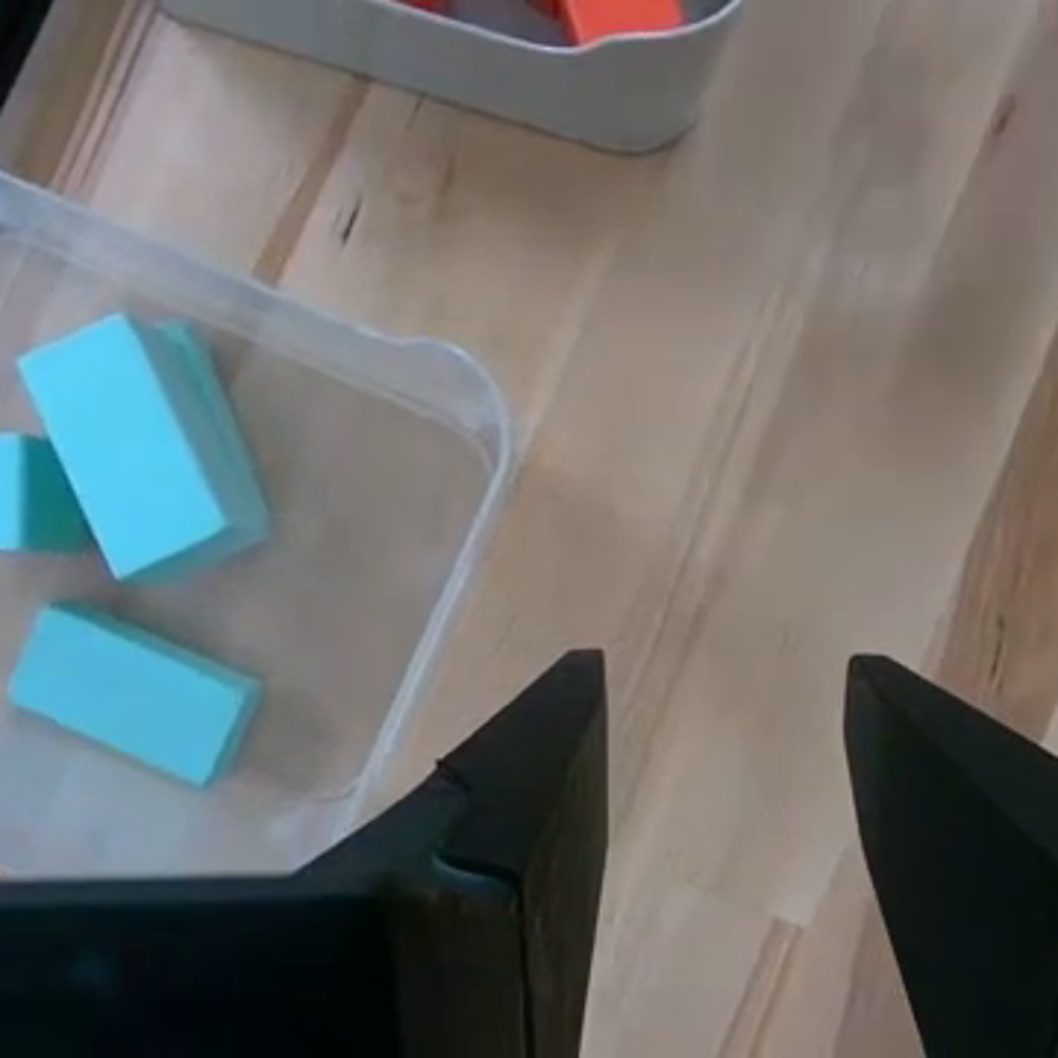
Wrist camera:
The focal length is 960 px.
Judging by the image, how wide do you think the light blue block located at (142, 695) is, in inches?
Around 1.3 in across.
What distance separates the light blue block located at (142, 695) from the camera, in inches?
About 10.1 in.
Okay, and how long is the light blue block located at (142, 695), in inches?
2.5 in.
